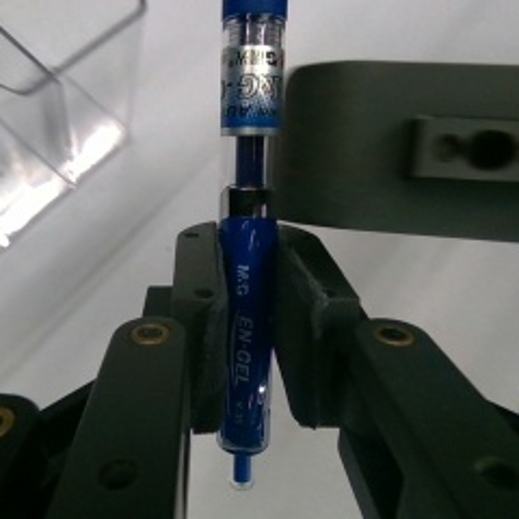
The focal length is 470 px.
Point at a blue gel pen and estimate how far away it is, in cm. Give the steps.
Pixel: (241, 254)
Edge pixels: (221, 243), (275, 244)
Span in the image = sqrt((275 - 221)^2 + (244 - 243)^2) = 54 px
Actual span ≈ 1.2 cm
Distance = focal length * actual span / span in the image = 470 * 1.2 / 54 = 10.4 cm
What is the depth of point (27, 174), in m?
0.180
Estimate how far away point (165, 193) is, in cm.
23.7
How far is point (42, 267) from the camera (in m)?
0.214
